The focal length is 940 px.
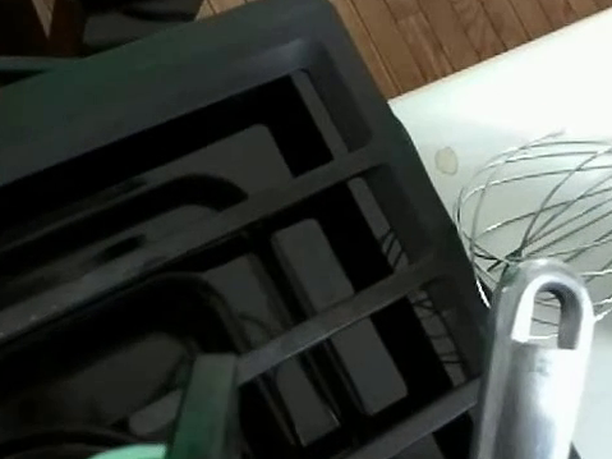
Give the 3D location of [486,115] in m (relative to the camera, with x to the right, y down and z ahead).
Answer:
(0.083, -0.052, 0.437)

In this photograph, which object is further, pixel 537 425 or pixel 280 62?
pixel 280 62

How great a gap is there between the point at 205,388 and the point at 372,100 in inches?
9.87

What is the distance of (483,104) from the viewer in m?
0.438

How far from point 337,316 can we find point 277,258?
44 mm

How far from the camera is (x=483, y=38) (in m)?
1.593

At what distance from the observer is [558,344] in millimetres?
253

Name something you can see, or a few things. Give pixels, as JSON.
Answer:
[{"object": "wire whisk", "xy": [603, 201]}]

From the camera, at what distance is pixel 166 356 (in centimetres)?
37.4

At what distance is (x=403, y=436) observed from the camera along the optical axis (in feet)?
1.141

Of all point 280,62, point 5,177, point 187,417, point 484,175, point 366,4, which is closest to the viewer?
point 187,417

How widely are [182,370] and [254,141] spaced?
0.322 feet

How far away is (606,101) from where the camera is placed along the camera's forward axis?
1.518ft

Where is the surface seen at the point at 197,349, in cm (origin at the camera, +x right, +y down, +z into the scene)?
(-4.4, 4.9, 38.0)

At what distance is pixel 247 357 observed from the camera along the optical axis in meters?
0.338

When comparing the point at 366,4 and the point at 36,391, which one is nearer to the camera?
the point at 36,391

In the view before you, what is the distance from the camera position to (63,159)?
341 millimetres

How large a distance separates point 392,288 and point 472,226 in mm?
71
